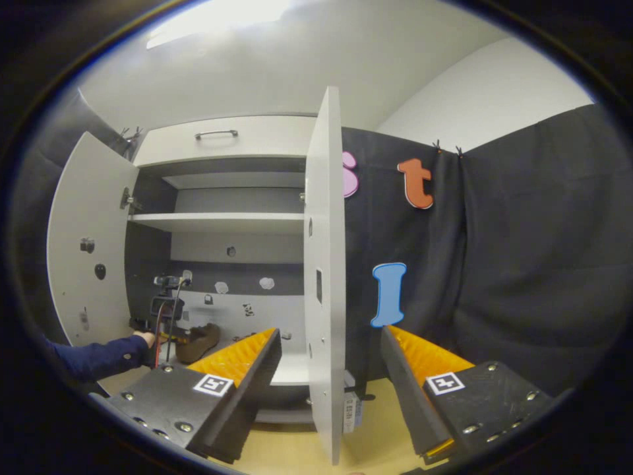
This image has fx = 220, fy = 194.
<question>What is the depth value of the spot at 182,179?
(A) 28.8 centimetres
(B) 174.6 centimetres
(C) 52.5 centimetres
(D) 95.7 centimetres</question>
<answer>(C)</answer>
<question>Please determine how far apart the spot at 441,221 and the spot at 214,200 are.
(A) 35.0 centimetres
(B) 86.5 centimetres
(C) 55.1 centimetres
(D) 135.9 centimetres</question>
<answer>(B)</answer>
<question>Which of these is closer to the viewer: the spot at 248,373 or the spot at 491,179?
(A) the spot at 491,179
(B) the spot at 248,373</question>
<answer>(B)</answer>
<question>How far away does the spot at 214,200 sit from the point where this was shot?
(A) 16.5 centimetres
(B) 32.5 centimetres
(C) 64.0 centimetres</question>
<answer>(C)</answer>
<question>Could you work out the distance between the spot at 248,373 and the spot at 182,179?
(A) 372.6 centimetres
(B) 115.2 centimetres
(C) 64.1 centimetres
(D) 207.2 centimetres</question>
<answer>(C)</answer>
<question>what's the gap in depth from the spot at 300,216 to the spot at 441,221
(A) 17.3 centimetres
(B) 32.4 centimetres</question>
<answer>(B)</answer>
